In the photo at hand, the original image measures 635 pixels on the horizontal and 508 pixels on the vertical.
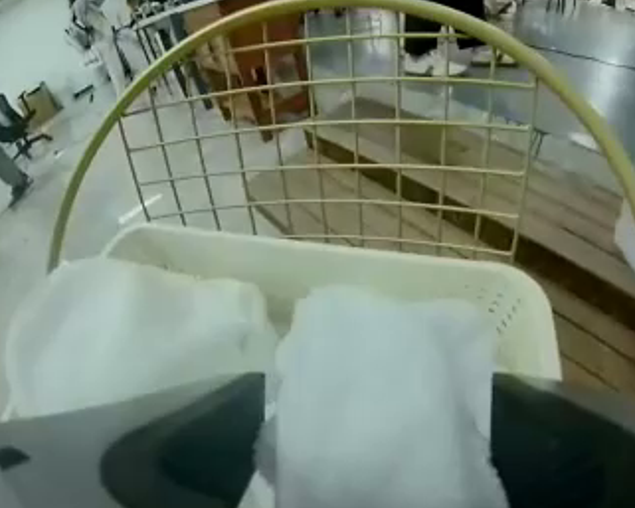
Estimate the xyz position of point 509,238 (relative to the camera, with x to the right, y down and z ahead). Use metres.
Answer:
(0.486, -0.034, 0.663)

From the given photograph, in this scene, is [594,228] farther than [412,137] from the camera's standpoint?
No

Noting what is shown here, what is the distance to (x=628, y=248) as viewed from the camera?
1.566 ft

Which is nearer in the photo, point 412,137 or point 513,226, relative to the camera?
point 513,226

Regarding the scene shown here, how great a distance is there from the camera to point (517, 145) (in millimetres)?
805

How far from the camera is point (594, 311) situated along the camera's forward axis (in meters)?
0.537

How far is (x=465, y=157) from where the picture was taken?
0.857m

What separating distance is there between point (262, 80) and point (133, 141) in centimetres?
145.7

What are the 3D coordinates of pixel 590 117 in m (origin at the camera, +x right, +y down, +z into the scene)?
(0.169, -0.084, 0.129)

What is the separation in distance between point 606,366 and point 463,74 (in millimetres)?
1280

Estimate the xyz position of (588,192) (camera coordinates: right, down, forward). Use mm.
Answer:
(771, -165, 634)

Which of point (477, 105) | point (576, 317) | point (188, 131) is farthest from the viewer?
point (188, 131)

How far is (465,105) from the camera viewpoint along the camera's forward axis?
93.0 centimetres

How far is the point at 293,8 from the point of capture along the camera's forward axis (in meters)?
0.207

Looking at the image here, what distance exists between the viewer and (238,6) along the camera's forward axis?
3.640 ft

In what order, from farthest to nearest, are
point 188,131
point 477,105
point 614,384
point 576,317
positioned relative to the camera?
point 188,131 > point 477,105 > point 576,317 > point 614,384

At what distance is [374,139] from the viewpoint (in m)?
1.046

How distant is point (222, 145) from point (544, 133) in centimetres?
174.0

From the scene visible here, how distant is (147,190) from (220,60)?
86.8 cm

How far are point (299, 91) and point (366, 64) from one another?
430 millimetres

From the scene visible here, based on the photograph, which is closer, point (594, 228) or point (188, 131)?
point (594, 228)

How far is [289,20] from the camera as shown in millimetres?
1283

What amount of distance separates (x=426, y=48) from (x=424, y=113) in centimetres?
30.7
